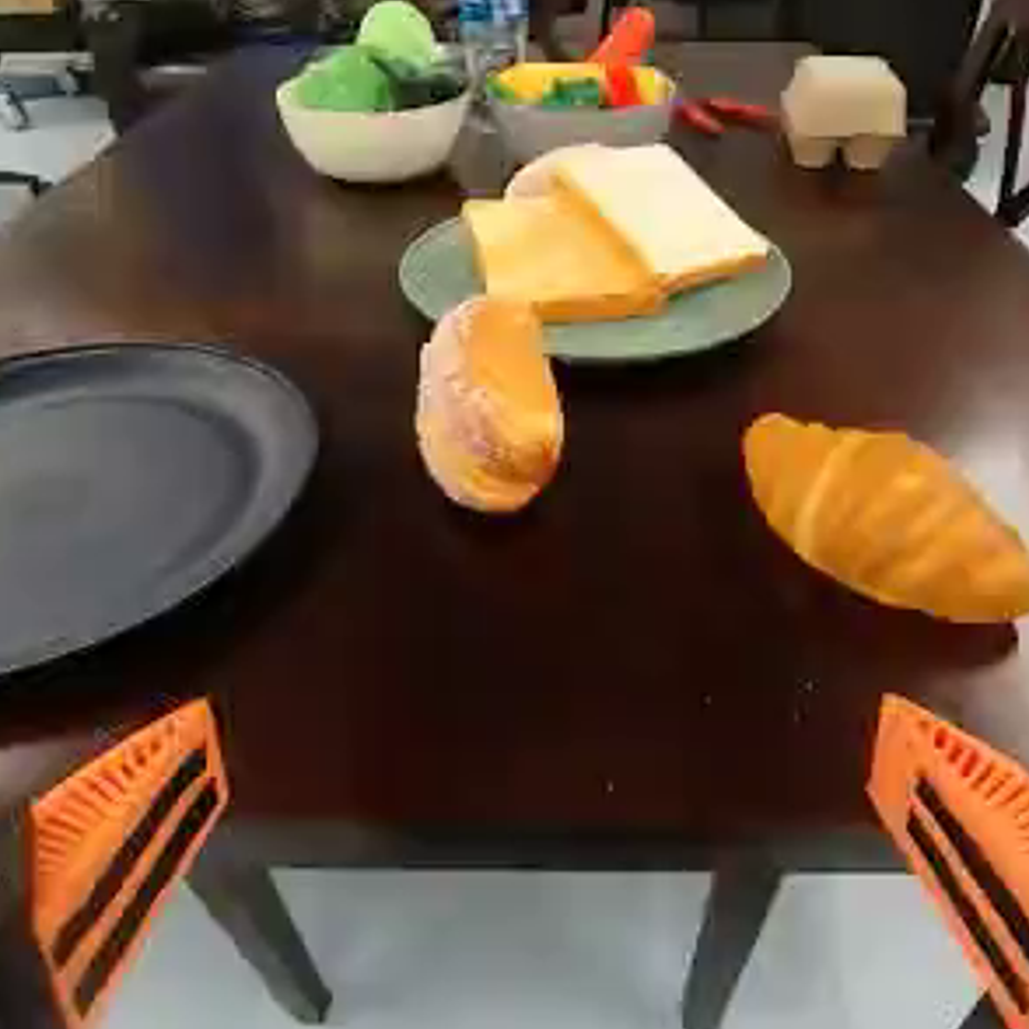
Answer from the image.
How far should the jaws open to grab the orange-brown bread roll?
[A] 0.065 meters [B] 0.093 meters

[A] 0.065 meters

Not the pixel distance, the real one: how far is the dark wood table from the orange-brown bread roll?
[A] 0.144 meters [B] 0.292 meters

[A] 0.144 meters

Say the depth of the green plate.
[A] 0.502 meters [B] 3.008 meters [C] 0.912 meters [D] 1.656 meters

[A] 0.502 meters

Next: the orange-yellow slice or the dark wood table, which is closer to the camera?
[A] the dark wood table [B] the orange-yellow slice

[A] the dark wood table

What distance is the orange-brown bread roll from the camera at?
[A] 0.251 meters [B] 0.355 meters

[B] 0.355 meters

